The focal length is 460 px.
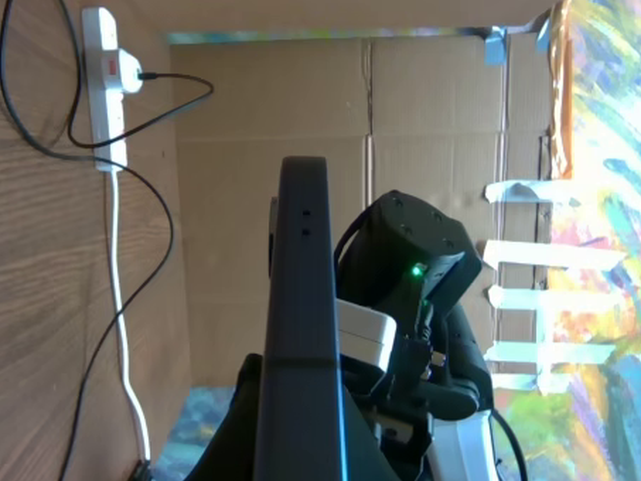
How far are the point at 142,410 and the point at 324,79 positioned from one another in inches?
30.60

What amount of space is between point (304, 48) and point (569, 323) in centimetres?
91.8

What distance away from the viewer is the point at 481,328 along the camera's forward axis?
115.9cm

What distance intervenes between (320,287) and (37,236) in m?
0.447

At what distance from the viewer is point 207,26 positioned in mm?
941

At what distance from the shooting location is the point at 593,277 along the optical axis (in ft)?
3.830

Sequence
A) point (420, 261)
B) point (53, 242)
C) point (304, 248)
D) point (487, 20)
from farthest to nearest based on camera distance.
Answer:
point (487, 20) > point (53, 242) > point (420, 261) > point (304, 248)

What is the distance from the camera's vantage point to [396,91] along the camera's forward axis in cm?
106.0

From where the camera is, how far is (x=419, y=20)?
0.972m

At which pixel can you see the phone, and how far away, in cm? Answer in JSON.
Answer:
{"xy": [302, 300], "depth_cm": 8.6}

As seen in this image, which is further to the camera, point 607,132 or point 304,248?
point 607,132

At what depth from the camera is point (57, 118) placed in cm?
48.5

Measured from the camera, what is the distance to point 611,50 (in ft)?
3.590

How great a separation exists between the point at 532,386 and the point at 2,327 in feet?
3.889

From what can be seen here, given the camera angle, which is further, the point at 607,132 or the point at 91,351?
the point at 607,132

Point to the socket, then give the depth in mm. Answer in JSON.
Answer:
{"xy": [106, 88], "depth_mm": 566}

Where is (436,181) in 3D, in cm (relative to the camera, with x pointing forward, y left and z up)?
(109.5, -26.6, 13.6)

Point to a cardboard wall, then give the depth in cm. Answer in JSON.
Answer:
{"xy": [253, 130], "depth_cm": 105.3}

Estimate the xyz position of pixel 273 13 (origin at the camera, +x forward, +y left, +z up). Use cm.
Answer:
(88.7, 9.2, 44.1)

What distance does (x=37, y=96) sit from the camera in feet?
1.465
